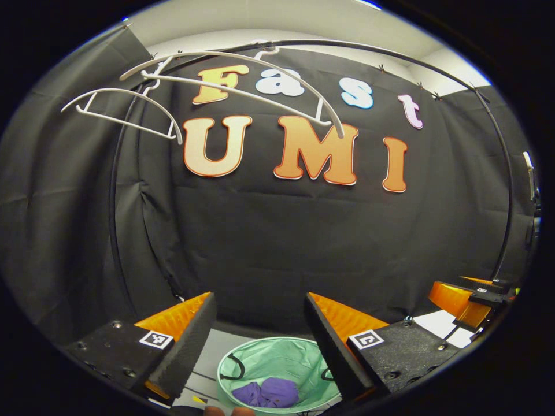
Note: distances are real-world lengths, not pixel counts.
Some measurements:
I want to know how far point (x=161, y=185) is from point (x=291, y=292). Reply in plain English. Roughly 847 millimeters.
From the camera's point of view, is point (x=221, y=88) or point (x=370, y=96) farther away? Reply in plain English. I think point (x=370, y=96).
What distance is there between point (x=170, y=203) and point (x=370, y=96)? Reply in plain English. 1158 millimeters or so.
